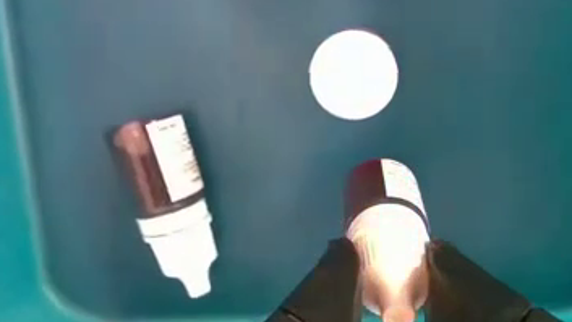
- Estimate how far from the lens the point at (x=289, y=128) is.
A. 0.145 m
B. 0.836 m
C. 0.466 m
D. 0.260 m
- A
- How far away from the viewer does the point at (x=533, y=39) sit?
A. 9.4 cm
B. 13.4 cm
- B
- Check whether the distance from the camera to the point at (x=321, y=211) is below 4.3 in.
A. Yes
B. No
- B
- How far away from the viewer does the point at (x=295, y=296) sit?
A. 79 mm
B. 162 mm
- A
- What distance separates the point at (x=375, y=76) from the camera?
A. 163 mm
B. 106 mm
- B
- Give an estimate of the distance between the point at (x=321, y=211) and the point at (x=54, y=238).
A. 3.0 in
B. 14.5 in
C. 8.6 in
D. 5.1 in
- A
